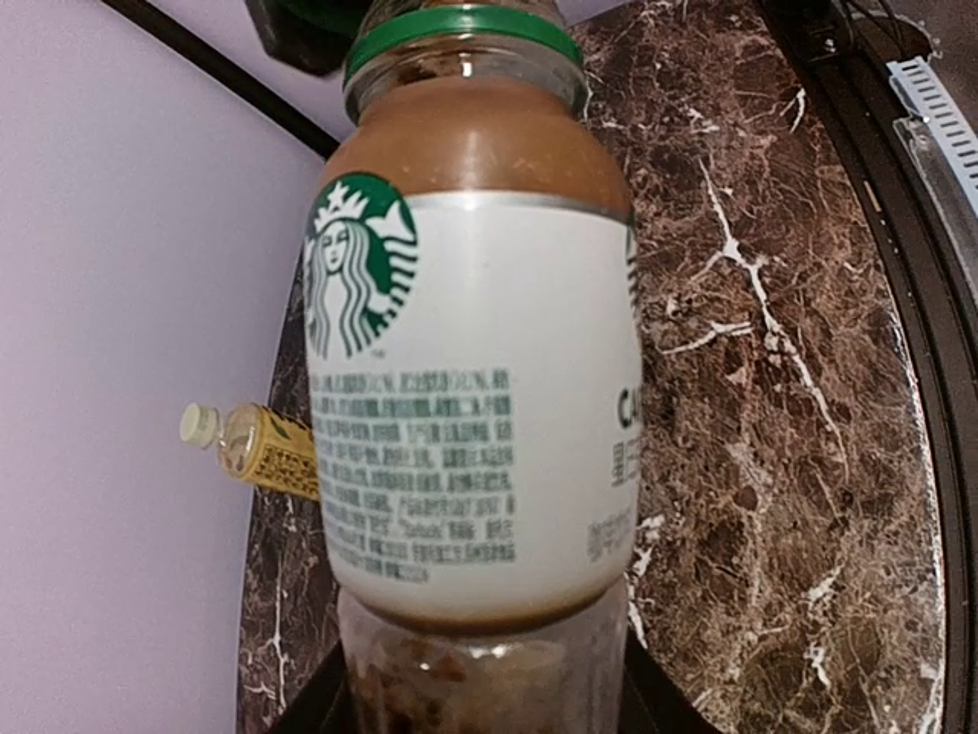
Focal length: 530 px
Assess: is the white label too wide for a finger spread of 2 cm?
yes
Moving the white label toward the bottle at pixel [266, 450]: is that a move to the left or to the right in this view?
left
Which way must the green cap at pixel [463, 22] move to reach the bottle, left or right?
left
depth check: moving the white label to the bottle, does it go closer to the camera or farther from it?
farther
